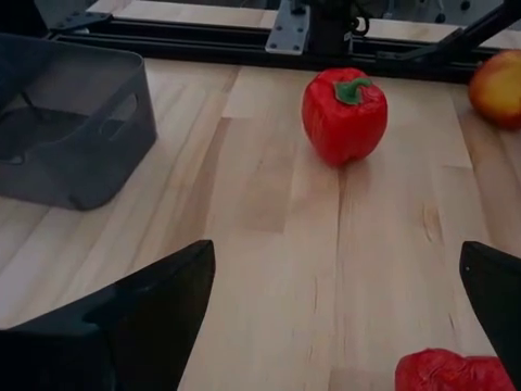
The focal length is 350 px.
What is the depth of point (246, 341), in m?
0.24
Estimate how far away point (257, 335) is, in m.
0.24
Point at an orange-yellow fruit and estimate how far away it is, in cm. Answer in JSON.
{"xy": [510, 86], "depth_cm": 37.9}
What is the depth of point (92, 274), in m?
0.27
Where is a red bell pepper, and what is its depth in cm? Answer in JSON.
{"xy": [344, 101], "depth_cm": 30.6}
